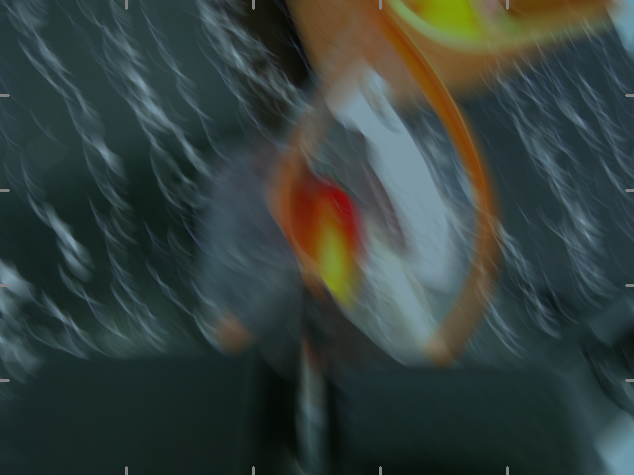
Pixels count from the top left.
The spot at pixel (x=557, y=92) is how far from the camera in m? 0.537 m.
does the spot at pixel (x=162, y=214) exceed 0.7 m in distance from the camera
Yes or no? No.
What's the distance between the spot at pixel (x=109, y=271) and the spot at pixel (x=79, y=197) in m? 0.069 m.
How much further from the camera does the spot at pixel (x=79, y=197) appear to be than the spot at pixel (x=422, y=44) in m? 0.057 m.
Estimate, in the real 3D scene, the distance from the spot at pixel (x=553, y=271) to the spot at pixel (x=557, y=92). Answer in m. 0.255 m.
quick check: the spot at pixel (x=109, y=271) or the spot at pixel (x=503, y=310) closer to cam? The spot at pixel (x=109, y=271).
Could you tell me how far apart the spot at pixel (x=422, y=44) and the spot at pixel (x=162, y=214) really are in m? 0.256 m.
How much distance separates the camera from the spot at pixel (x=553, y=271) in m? 0.489 m.
